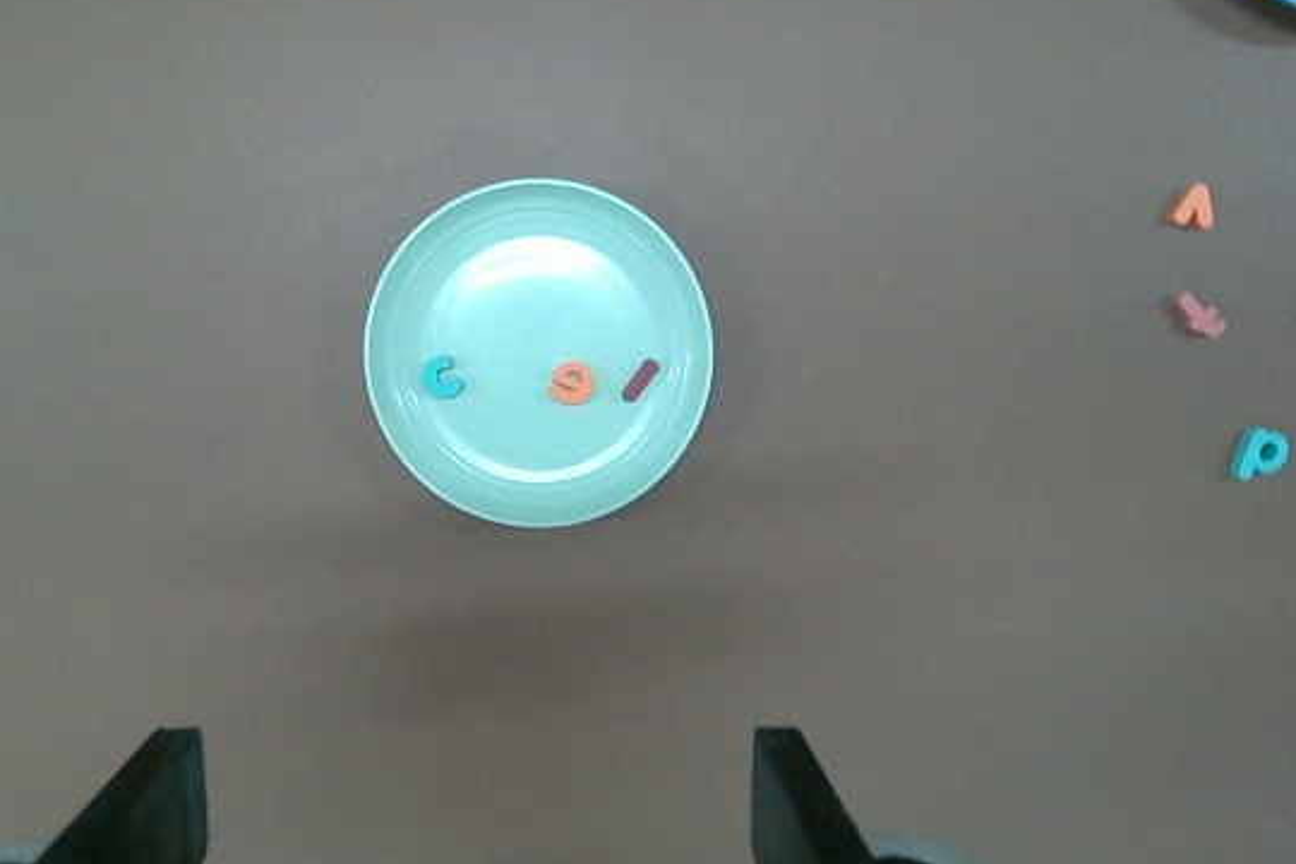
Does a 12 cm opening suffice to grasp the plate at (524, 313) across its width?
no

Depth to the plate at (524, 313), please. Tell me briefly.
54.3 cm, roughly.

